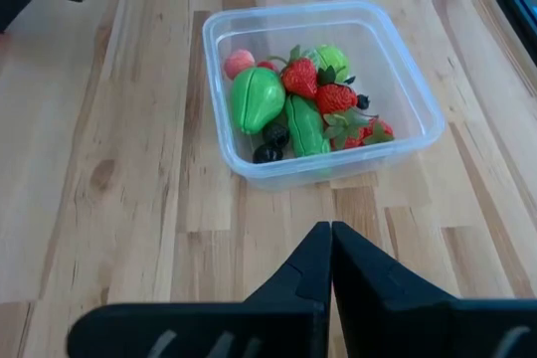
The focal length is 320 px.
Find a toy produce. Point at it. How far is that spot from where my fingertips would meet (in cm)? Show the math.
Where the fingertips would meet: at (334, 235), depth ≈ 10.9 cm
Toy produce: at (259, 94), depth ≈ 28.0 cm
Forward = object depth − fingertip depth = 28.0 − 10.9 = 17.1 cm
Right of the fingertips ≈ -4.9 cm
Down from the fingertips ≈ -9.3 cm
Total distance = √(forward² + right² + down²) = √(17.1² + (-4.9)² + (-9.3)²) = 20.1 cm
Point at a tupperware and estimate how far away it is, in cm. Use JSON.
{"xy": [351, 25], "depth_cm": 32.2}
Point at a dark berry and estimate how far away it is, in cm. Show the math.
Pixel: (268, 153)
Opposite edges: (254, 155), (281, 151)
Size in the image = √((281 − 254)² + (155 − 151)²) = 27 px
True size ≈ 2.5 cm
Depth = focal length × true size / size in the image = 320 × 2.5 / 27 = 29.6 cm
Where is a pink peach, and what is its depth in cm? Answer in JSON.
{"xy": [241, 60], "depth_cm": 29.9}
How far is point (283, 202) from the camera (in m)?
0.282
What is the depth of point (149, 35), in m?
0.361
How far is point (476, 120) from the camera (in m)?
0.344
